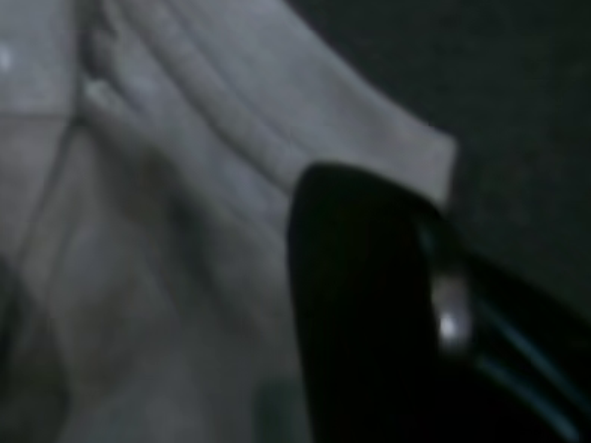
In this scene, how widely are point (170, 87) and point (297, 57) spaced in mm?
27

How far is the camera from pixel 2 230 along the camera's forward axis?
0.171 metres

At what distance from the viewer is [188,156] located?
0.587 ft

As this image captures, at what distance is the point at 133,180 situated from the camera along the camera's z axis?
0.177 meters

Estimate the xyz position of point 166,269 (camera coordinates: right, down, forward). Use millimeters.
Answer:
(-28, 10, 179)

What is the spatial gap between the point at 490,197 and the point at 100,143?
82mm

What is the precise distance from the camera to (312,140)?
182mm

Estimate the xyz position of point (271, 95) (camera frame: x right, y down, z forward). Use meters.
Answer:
(-0.006, -0.026, 0.181)

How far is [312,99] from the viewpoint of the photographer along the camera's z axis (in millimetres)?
182

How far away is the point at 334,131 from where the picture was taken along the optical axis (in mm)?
183

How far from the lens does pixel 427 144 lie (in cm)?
18.6

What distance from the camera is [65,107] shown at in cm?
17.3

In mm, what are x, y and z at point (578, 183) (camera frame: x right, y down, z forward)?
(55, -7, 193)

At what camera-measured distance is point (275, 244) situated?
0.597 ft
